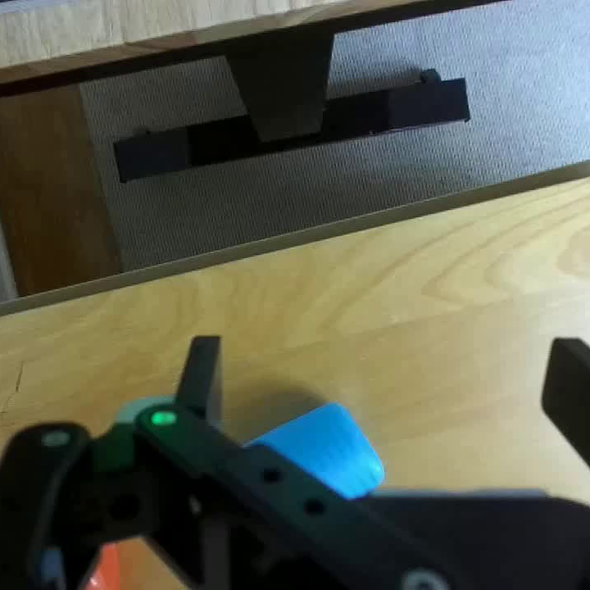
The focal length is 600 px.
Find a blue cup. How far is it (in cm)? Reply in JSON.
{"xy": [325, 451], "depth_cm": 35.1}
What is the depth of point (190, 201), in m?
1.178
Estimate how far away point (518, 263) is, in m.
0.394
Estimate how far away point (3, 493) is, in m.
0.093
